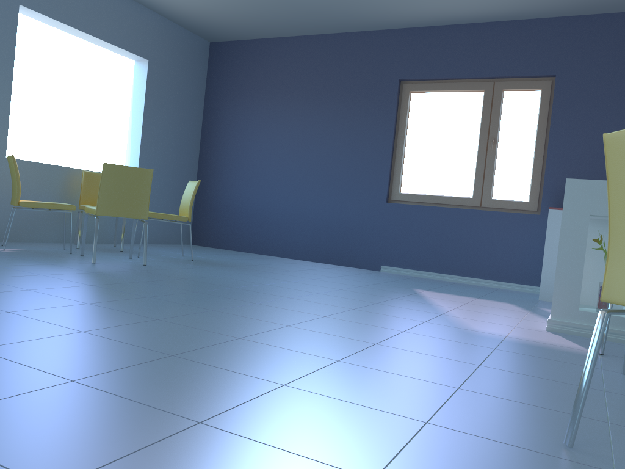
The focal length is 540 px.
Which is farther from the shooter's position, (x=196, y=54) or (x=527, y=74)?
(x=196, y=54)

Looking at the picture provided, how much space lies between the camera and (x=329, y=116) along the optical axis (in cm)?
589

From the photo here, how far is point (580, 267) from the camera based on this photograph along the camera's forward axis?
2.77 m

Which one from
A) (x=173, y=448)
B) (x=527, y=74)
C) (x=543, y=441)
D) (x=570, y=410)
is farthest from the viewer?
(x=527, y=74)

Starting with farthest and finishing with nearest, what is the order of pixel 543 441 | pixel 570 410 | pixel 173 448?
pixel 570 410
pixel 543 441
pixel 173 448

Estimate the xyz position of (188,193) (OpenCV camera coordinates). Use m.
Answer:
(-1.10, -0.37, 4.82)

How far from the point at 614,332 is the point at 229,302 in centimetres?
192

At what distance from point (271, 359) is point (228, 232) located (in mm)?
4851

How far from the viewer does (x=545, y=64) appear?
16.1ft

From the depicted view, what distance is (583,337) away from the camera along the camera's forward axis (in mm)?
2735

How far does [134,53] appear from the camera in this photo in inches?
221

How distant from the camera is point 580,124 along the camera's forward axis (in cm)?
477

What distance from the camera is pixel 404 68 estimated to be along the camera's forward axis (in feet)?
18.1

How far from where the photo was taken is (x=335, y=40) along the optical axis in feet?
19.3

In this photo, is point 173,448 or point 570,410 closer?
point 173,448

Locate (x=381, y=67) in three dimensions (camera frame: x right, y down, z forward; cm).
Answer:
(71, -174, 563)

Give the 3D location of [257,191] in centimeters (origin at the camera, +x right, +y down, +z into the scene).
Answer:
(-64, -50, 628)

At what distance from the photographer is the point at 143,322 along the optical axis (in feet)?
6.66

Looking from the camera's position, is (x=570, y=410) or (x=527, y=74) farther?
(x=527, y=74)

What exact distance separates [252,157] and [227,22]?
1.49m

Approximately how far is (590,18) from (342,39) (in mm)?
2393

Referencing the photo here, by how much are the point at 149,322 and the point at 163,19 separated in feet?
15.8

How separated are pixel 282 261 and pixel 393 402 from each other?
420cm
